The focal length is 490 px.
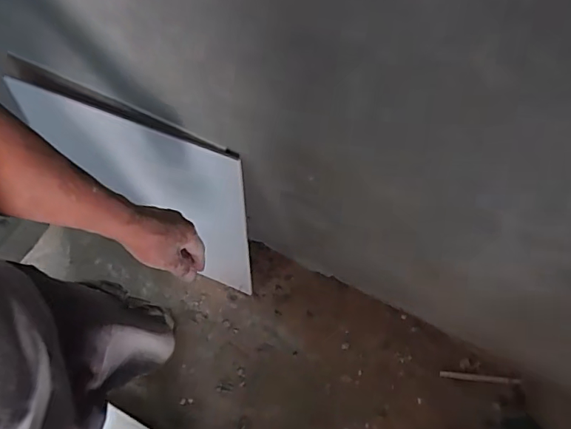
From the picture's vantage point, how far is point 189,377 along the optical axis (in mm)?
1147

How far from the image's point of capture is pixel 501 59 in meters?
0.407

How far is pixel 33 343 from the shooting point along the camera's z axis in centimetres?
39.4

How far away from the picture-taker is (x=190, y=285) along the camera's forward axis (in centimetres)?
123.2

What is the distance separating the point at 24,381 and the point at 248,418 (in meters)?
0.827

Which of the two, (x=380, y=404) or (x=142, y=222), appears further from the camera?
(x=380, y=404)

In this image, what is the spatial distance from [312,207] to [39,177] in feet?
1.706

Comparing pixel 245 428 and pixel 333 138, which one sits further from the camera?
pixel 245 428

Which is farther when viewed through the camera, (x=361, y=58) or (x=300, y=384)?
(x=300, y=384)

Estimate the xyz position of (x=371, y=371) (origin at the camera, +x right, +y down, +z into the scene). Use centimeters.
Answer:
(19.9, 36.4, 113.9)

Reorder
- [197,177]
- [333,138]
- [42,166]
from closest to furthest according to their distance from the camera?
[42,166] < [333,138] < [197,177]

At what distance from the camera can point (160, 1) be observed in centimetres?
56.0

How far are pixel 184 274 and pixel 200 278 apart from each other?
652 mm

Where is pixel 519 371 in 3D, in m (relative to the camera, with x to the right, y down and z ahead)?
(0.517, 0.347, 1.087)

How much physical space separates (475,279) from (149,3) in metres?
0.636

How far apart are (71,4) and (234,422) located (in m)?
0.888

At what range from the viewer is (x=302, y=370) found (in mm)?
1152

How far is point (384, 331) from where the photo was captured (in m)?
1.160

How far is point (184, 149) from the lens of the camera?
835mm

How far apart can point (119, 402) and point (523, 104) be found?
1.032 m

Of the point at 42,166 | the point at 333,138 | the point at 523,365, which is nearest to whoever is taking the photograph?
the point at 42,166

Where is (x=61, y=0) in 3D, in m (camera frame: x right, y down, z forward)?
(-0.313, -0.298, 0.686)

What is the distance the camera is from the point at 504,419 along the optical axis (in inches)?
41.76
